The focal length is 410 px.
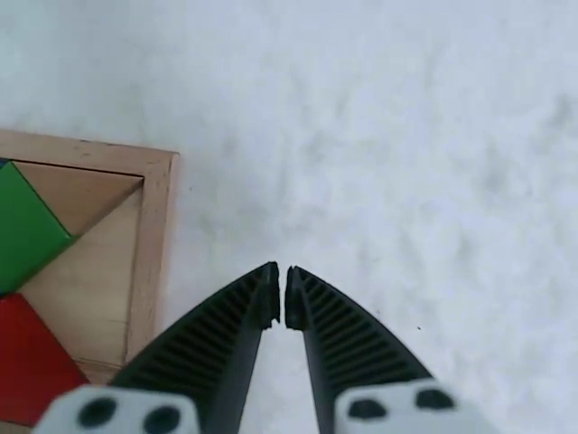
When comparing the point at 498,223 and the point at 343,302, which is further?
the point at 498,223

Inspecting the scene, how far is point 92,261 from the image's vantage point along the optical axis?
0.158m

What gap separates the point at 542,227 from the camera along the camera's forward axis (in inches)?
5.77

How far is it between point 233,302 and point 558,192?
4.72 inches

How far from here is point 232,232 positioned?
0.158 meters

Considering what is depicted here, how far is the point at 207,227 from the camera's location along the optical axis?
159 millimetres

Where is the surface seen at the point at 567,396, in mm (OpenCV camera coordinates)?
(106, 69, 152)

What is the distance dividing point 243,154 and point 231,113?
16mm

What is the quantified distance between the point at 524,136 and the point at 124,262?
6.04 inches

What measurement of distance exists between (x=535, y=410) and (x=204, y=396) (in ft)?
0.451

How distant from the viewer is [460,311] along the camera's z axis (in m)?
0.152

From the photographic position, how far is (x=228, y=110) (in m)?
0.154

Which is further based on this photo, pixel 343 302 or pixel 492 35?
pixel 492 35

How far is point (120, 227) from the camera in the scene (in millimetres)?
155

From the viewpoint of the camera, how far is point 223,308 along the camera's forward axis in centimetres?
10.6

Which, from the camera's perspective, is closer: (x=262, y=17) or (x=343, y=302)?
(x=343, y=302)

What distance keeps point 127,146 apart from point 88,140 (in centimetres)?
2.2

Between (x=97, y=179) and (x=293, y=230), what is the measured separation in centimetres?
7.5

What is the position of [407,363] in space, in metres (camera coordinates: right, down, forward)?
(0.026, 0.032, 0.088)

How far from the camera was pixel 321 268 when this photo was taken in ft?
0.511

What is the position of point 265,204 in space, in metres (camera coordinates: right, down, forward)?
(-0.007, -0.002, 0.156)
